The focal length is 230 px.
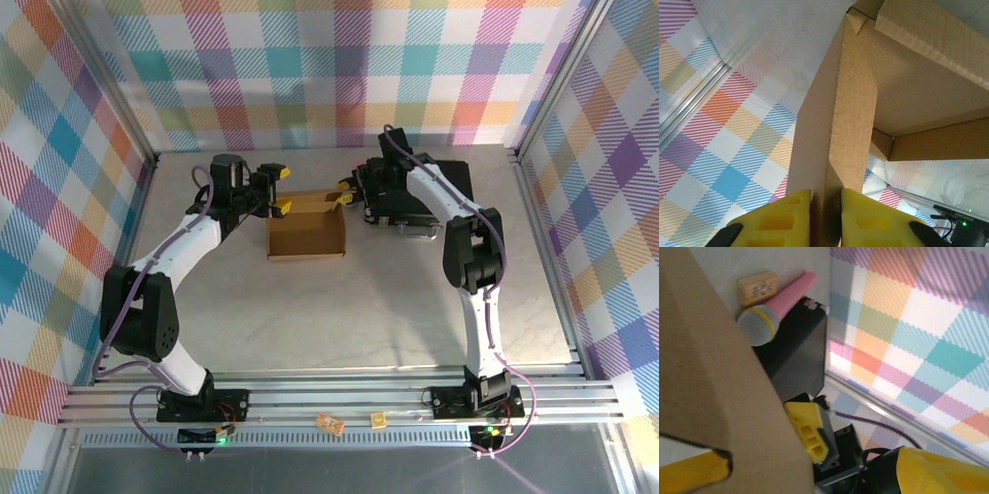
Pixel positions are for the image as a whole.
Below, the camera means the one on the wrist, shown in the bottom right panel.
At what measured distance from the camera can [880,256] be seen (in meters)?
0.392

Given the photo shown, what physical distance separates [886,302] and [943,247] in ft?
0.484

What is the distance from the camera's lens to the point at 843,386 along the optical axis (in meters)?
0.877

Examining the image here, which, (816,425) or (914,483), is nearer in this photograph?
(914,483)

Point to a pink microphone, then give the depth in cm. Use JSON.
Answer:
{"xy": [779, 307], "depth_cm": 32.3}

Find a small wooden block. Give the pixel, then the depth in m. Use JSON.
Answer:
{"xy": [757, 286], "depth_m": 0.289}

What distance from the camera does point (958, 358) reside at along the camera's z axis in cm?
47.5

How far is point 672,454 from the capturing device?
0.328m

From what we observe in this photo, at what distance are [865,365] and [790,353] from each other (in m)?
0.401

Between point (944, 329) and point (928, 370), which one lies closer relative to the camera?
point (944, 329)

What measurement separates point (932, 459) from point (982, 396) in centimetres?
54.7

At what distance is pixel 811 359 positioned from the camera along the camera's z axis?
1.436ft

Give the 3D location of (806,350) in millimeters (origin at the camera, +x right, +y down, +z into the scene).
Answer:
(-31, -34, 391)

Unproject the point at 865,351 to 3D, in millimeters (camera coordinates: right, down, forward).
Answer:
(115, -52, 649)

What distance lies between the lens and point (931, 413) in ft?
2.343

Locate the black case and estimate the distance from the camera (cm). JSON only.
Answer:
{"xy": [797, 348], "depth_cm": 35.7}

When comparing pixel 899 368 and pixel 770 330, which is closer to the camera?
pixel 770 330

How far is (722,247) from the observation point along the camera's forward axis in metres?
0.235

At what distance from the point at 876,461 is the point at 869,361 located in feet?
1.341

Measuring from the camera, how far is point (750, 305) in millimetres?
303
